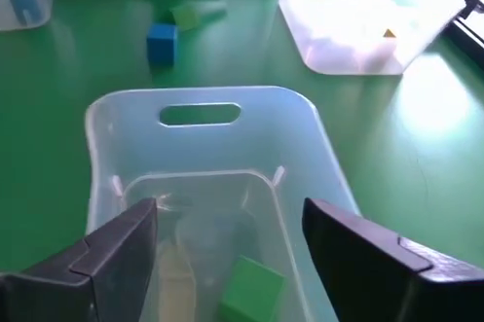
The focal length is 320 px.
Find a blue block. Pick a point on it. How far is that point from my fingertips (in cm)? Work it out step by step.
Where the fingertips would meet: pixel (236, 211), depth: about 10.9 cm
Blue block: pixel (163, 32), depth: about 32.9 cm
Ahead = object depth - fingertip depth = 32.9 - 10.9 = 22.0 cm
Right of the fingertips: about -5.5 cm
Down from the fingertips: about -14.8 cm
Straight-line distance = sqrt(ahead^2 + right^2 + down^2) = sqrt(22.0^2 + (-5.5)^2 + (-14.8)^2) = 27.1 cm
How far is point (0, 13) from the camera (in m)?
0.353
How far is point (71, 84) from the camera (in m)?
0.319
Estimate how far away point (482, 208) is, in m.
0.257
